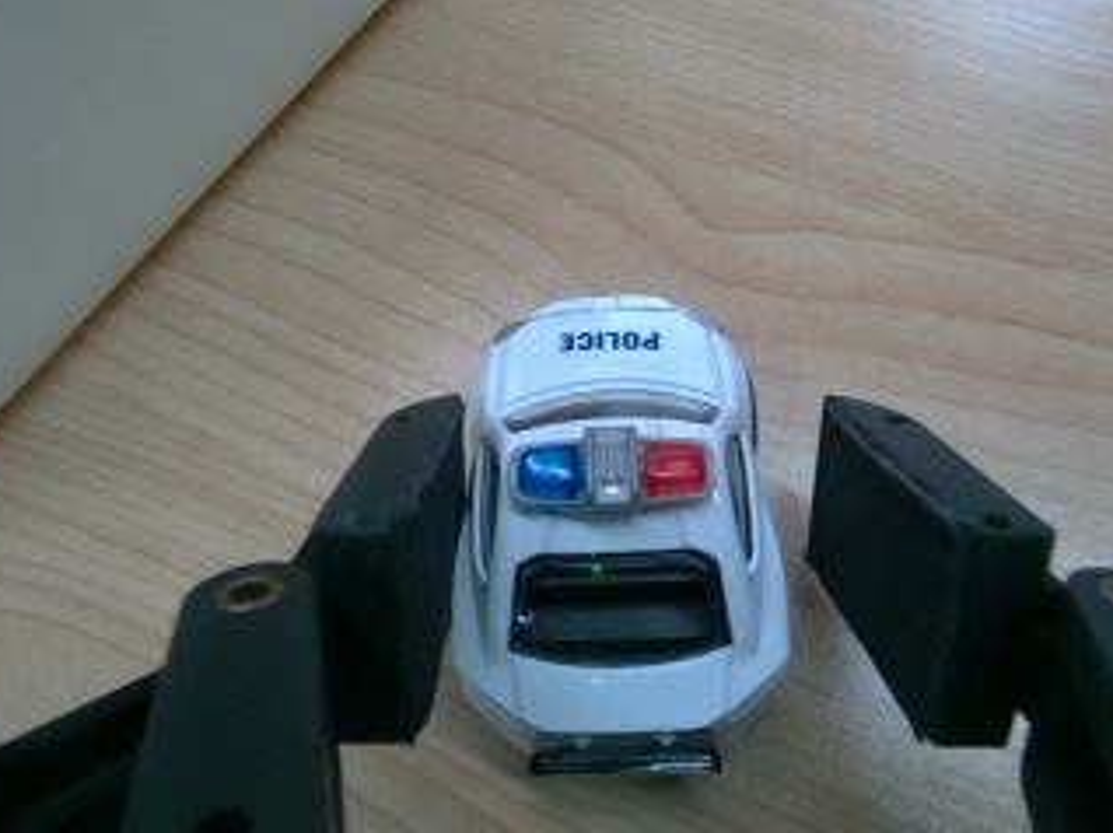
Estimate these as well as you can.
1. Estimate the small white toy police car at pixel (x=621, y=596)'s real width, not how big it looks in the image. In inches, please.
About 1.4 inches
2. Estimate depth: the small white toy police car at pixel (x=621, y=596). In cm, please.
About 8.4 centimeters
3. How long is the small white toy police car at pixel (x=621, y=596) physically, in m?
About 0.055 meters
